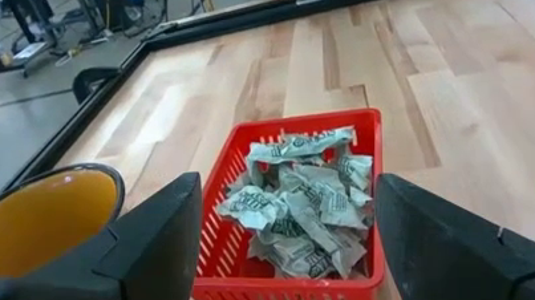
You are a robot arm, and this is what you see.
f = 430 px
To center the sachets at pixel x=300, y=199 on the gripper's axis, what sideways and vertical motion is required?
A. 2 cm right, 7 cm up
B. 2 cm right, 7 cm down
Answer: B
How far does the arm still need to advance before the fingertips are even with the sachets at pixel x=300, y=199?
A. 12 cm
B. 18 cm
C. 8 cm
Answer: A
